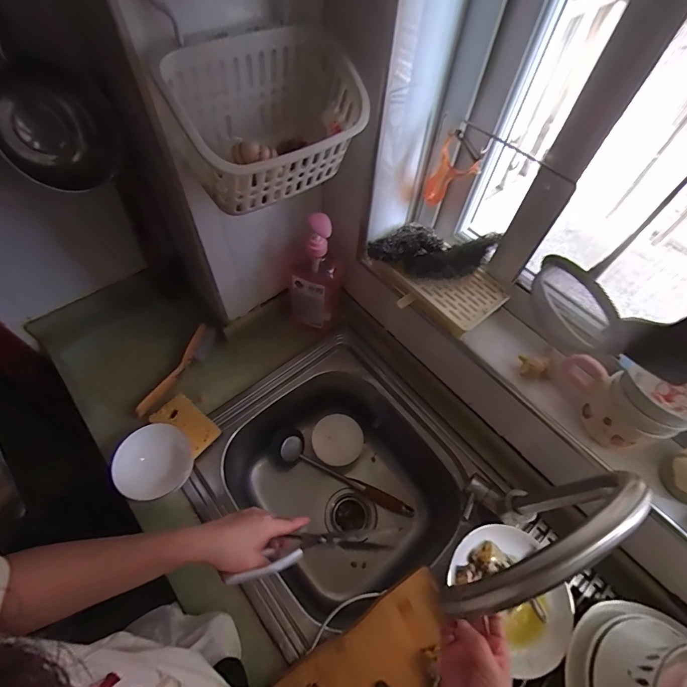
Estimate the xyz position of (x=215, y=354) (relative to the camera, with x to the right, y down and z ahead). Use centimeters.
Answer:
(-25.2, 2.1, 73.0)

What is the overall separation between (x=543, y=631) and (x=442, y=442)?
0.307 meters

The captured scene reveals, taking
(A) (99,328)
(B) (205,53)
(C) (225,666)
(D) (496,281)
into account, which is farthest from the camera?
(A) (99,328)

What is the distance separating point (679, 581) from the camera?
1.733ft

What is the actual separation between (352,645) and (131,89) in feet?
2.830

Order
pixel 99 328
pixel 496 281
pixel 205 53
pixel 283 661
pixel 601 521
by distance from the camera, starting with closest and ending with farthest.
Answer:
pixel 601 521, pixel 205 53, pixel 283 661, pixel 496 281, pixel 99 328

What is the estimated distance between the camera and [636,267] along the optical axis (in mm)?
450

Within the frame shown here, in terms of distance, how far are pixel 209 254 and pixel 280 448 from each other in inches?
17.63

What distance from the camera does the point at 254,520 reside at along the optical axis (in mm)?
435

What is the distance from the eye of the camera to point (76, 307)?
0.774 m

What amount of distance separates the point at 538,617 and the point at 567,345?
395 mm

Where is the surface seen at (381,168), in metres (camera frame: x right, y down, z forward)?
(0.057, -0.262, 0.554)

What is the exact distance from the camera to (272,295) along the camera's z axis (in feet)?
2.505

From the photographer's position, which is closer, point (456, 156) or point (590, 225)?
point (590, 225)

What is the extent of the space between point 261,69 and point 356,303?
0.410 m

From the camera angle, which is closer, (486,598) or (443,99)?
(486,598)

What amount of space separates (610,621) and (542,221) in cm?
54.7

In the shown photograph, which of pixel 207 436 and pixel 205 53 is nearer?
pixel 205 53

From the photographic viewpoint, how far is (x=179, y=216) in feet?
2.418

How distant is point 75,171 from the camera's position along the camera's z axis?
57.5cm

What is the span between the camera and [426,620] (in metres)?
0.513

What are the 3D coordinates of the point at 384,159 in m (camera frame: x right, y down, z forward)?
(0.061, -0.270, 0.543)

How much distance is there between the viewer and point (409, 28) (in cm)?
40.3
